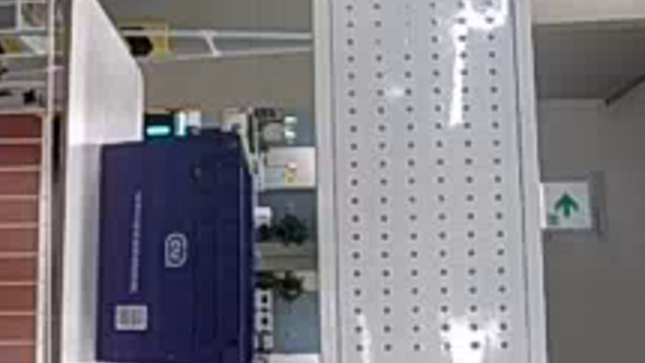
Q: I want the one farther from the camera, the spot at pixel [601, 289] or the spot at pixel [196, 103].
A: The spot at pixel [601, 289]
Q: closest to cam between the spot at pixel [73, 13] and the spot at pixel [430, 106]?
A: The spot at pixel [430, 106]
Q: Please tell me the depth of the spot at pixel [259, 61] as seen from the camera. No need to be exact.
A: About 2.5 m
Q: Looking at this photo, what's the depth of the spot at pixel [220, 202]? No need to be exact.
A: About 1.4 m
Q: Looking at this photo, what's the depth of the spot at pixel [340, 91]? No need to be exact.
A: About 0.6 m
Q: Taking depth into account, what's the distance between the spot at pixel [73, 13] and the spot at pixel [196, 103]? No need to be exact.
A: About 1.4 m
